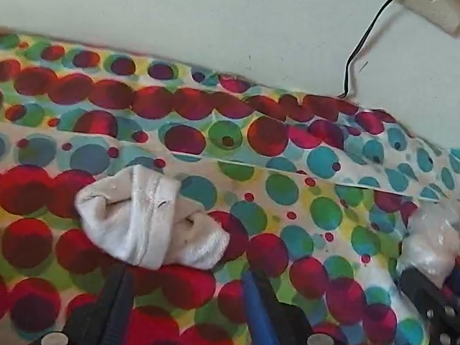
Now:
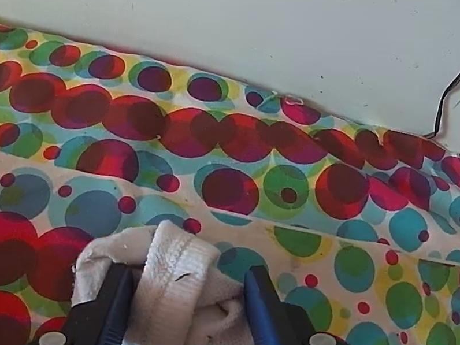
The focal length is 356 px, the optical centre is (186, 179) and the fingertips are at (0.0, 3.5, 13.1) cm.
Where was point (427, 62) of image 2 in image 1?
[330, 40]
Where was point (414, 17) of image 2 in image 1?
[315, 7]
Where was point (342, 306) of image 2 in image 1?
[274, 214]
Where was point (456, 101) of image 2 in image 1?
[360, 67]
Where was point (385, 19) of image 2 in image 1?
[293, 11]
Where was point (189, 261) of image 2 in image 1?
[163, 192]
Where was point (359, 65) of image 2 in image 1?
[277, 46]
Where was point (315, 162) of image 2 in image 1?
[245, 117]
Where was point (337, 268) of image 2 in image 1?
[268, 188]
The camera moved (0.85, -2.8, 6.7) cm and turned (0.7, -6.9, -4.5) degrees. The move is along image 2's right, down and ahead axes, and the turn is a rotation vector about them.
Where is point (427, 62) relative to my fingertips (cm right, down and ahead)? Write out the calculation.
Match in image 1: (330, 40)
Lens distortion: too large to triangulate
Depth by eye ≈ 16.5 cm
Right of the camera ≈ 14.1 cm
Down from the camera ≈ -6.9 cm
From the fingertips = (right, down, depth) - fingertips = (14.1, -6.9, 16.5) - (0.0, 3.5, 13.1) = (14.1, -10.4, 3.4) cm
Is that point where the fingertips would close? no
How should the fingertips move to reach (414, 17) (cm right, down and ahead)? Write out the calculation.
Match in image 1: (315, 7)
Lens distortion: too large to triangulate
Depth by eye ≈ 14.9 cm
Right of the camera ≈ 12.4 cm
Down from the camera ≈ -8.8 cm
From the fingertips = (right, down, depth) - fingertips = (12.4, -8.8, 14.9) - (0.0, 3.5, 13.1) = (12.4, -12.3, 1.8) cm
Is that point where the fingertips would close? no
